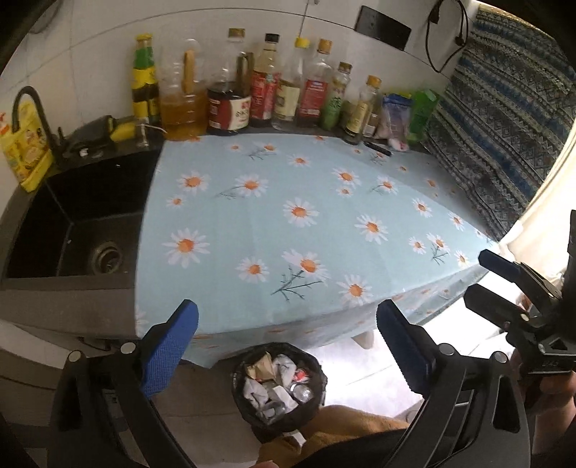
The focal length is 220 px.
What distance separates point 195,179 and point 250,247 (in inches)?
6.96

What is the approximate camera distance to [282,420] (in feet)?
1.470

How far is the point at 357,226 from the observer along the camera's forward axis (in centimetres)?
37.1

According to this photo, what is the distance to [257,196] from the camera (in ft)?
1.210

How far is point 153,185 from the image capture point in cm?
34.1

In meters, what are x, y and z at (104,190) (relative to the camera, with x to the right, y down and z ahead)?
(-0.482, -0.129, 0.423)

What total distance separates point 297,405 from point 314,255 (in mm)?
468

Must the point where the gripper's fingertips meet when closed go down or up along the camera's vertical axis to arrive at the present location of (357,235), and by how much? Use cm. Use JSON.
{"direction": "up", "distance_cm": 4.2}

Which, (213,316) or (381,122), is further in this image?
(381,122)

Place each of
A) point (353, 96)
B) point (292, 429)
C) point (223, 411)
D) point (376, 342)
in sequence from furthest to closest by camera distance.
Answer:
point (376, 342) > point (223, 411) > point (353, 96) > point (292, 429)

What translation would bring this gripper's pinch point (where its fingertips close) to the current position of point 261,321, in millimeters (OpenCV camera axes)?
(-32, 63, 124)

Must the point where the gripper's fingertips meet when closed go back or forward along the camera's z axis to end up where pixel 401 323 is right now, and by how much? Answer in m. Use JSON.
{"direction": "back", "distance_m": 0.038}

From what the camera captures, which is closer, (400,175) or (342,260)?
(342,260)

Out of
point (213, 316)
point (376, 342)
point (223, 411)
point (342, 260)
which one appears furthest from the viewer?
point (376, 342)

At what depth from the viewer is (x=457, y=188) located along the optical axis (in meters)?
0.572

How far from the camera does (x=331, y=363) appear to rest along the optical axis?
1.012 m

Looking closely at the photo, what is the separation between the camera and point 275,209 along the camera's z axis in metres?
0.358

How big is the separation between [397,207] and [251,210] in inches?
11.77

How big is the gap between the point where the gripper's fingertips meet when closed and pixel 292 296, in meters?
0.154

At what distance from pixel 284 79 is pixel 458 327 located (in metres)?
1.762

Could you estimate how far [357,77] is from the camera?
476mm

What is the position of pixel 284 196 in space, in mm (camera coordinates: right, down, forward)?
(-8, -75, 379)

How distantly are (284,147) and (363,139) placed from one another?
26.9 cm

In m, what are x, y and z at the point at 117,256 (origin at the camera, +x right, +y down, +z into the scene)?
(-0.441, 0.042, 0.449)

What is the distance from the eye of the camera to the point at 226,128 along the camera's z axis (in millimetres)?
449

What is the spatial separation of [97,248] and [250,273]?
1.619 feet
